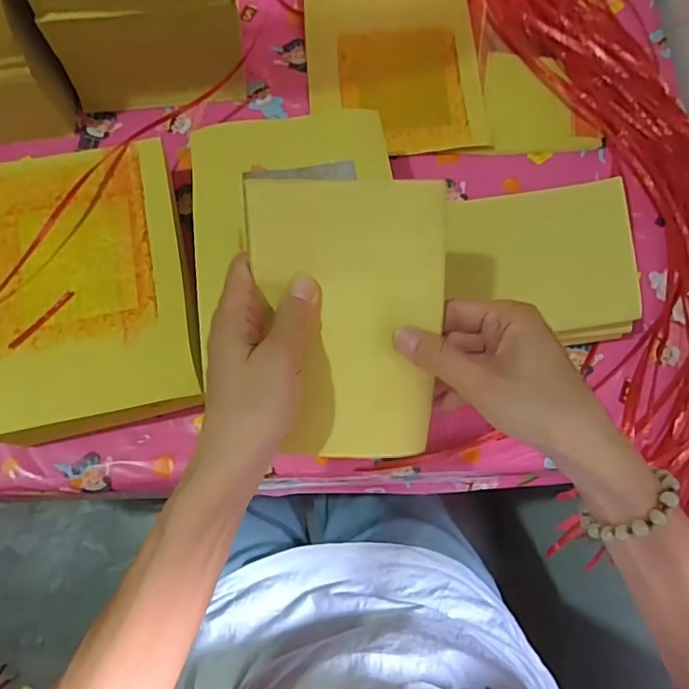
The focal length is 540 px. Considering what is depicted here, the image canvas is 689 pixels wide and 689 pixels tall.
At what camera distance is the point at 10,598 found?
106.3 cm

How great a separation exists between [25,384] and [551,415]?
36.2 centimetres

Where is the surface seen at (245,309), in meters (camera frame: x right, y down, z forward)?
(-0.054, -0.020, 0.295)

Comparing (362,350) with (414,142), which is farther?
(414,142)

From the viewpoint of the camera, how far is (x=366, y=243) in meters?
0.316

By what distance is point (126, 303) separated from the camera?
422mm

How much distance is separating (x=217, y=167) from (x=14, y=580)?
104.4 centimetres

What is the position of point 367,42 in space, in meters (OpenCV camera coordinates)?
(0.024, -0.312, 0.554)

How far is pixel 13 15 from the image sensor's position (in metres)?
0.415

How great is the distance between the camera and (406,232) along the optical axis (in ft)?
1.030

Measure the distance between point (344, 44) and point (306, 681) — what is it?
1.932 feet

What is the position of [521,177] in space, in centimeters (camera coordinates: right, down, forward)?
(17.1, -16.1, 51.7)

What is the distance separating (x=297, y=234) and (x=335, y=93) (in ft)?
0.979

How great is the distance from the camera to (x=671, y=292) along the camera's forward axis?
47.2 cm

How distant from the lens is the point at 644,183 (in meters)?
0.502

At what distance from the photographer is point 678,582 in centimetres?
28.6

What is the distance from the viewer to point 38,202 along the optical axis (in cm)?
44.5

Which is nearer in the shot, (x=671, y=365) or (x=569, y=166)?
(x=671, y=365)

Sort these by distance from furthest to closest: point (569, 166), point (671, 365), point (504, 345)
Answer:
point (569, 166)
point (671, 365)
point (504, 345)

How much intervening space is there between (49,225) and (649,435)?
0.513 meters

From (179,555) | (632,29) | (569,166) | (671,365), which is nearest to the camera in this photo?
(179,555)

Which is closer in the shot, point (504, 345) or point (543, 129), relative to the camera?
point (504, 345)

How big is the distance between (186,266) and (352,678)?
0.348m
